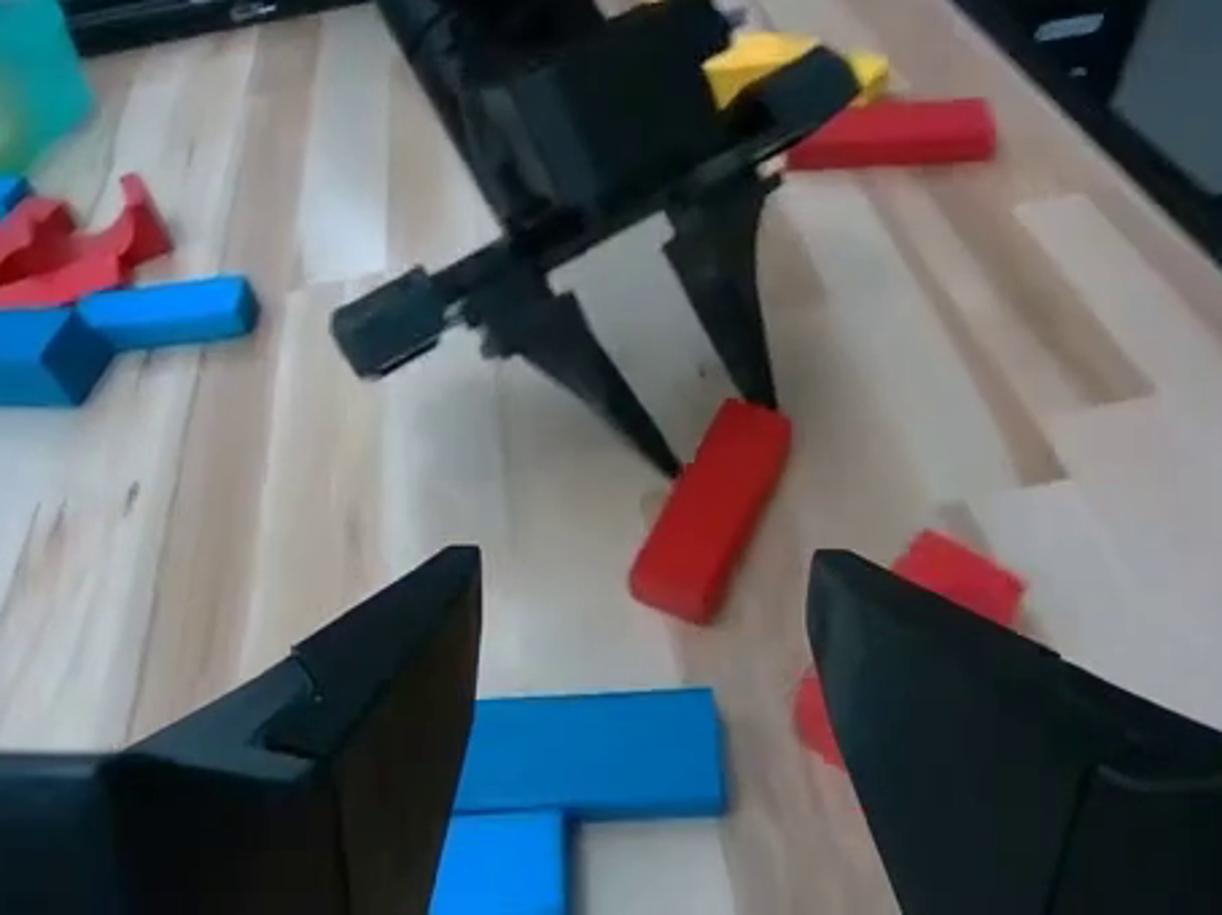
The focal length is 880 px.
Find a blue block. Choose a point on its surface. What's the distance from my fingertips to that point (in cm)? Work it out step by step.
Where the fingertips would meet: pixel (654, 591), depth ≈ 11.0 cm
Blue block: pixel (598, 754), depth ≈ 22.0 cm
Forward = object depth - fingertip depth = 22.0 - 11.0 = 11.0 cm
Right of the fingertips ≈ -0.4 cm
Down from the fingertips ≈ 6.1 cm
Total distance = √(forward² + right² + down²) = √(11.0² + (-0.4)² + 6.1²) = 12.6 cm
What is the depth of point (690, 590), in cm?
25.0
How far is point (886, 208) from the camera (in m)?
0.369
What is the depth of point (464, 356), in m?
0.344
